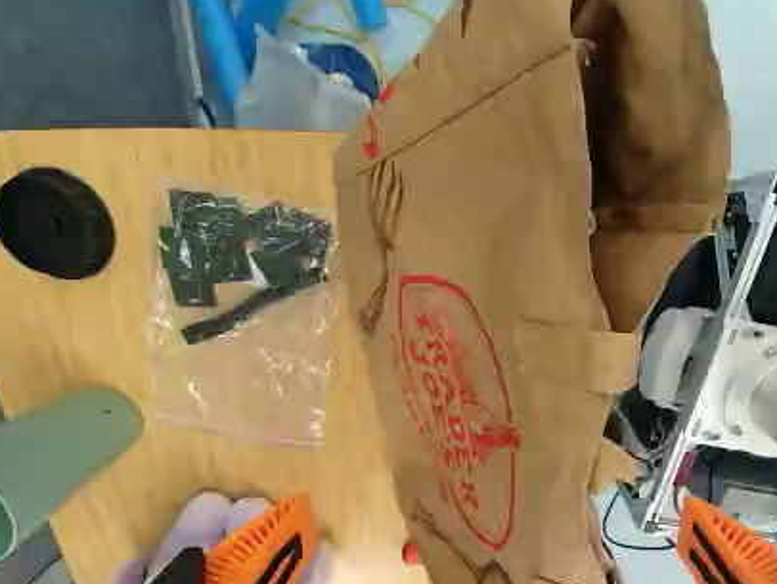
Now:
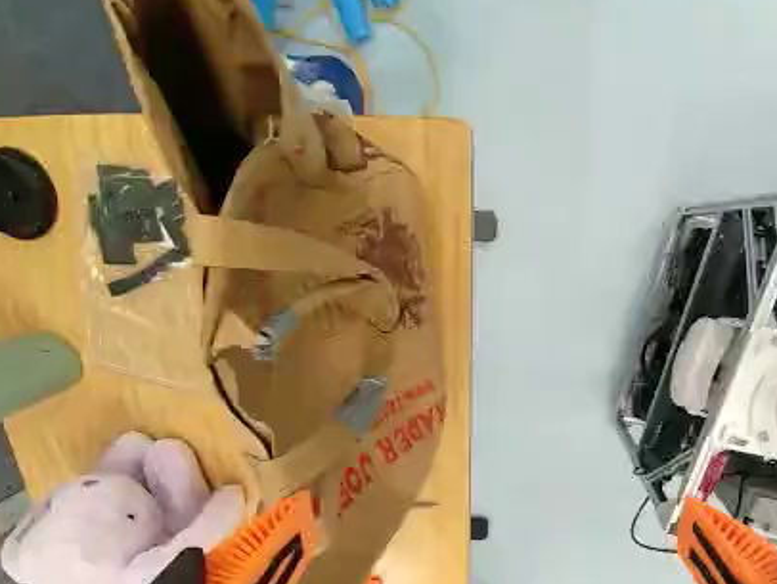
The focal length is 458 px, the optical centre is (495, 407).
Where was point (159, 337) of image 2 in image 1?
[242, 387]
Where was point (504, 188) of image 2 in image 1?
hidden
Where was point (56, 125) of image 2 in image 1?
[106, 140]
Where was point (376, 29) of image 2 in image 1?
[390, 15]
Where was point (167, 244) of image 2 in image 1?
[259, 282]
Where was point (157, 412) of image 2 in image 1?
[235, 468]
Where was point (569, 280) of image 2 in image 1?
hidden
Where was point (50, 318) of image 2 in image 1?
[102, 370]
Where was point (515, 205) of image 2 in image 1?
hidden
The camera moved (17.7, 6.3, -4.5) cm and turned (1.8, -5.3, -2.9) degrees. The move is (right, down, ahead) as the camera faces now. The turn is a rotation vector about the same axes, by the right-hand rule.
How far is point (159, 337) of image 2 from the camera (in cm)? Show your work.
In image 1: (242, 387)
Lens distortion: small
With the camera's turn undone = (242, 387) rotated by (-1.8, 5.3, 2.9) degrees = (296, 391)
Disparity in x = 296 − 159 = 137 px
Pixels from centre = 296 − 495 = -199 px
Depth = (focal length × move right − pixels from centre × move ahead) / disparity = (458 × 17.7 − (-199) × (-4.5)) / 137 = (8106.6 − 895.5) / 137 = 7211.1 / 137 = 52.6 cm
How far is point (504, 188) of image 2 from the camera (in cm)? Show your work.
In image 1: hidden, so can't triangulate
Depth by eye ≈ 112.3 cm
